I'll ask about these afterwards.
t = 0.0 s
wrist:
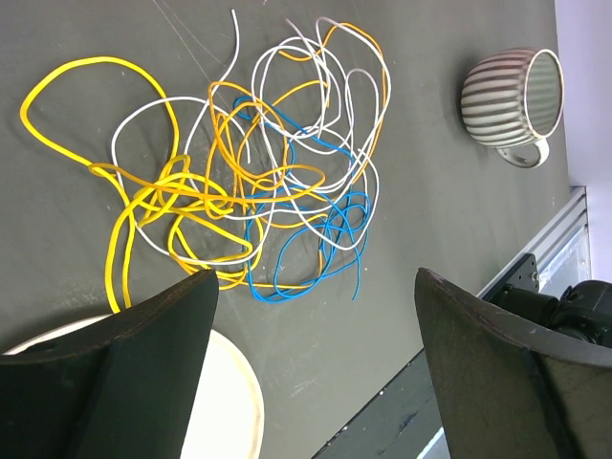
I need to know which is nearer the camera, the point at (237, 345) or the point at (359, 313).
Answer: the point at (237, 345)
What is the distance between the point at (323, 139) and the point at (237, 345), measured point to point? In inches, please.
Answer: ~7 in
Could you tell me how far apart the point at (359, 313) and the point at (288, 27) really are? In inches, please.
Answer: ~10 in
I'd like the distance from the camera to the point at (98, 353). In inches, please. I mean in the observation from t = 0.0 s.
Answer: ~3 in
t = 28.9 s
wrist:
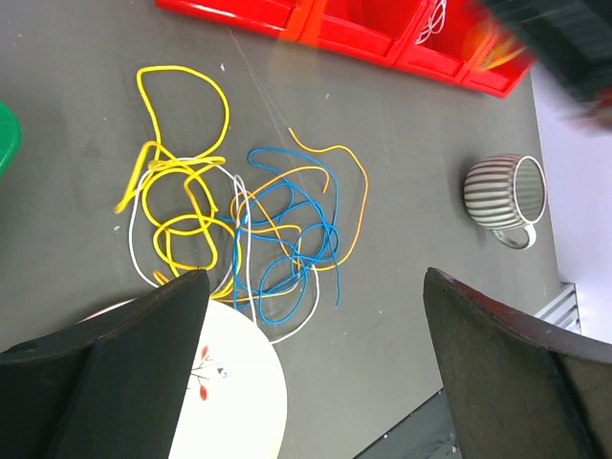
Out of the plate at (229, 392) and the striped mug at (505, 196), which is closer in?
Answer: the plate
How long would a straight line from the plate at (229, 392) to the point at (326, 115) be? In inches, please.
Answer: ~11 in
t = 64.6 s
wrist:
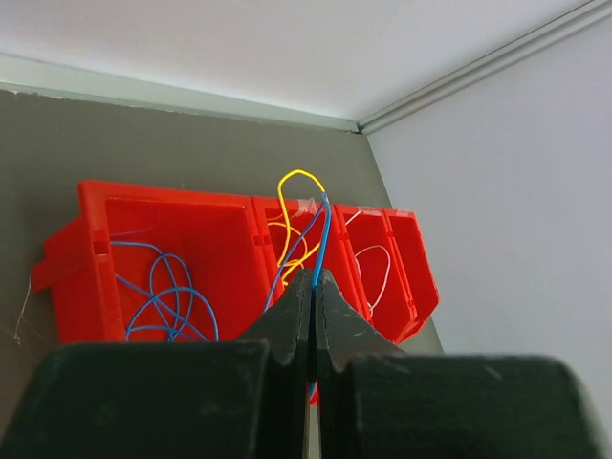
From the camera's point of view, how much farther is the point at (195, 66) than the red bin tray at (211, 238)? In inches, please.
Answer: ~3 in
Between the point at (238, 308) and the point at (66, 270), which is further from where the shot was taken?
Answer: the point at (238, 308)
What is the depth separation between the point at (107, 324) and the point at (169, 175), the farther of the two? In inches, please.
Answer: ~6 in
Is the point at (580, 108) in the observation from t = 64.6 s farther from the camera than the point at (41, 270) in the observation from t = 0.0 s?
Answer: yes
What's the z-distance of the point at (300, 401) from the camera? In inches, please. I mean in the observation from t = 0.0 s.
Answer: ~13 in
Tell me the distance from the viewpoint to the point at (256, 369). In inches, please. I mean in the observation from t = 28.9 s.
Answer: ~12 in
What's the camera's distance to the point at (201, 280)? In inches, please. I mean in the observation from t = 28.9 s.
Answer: ~6 in
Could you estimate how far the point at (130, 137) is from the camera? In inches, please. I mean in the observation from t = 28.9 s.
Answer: ~11 in
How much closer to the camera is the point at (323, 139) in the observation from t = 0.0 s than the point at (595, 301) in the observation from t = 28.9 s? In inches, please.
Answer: 15 in
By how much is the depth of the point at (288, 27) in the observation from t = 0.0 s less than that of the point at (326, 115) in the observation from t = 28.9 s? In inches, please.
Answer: 4 in
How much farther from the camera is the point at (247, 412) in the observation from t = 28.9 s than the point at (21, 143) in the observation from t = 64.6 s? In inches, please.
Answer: 3 in
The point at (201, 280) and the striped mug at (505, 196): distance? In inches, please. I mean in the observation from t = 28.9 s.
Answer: ~17 in
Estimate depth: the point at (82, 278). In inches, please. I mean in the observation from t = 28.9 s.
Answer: ~10 in
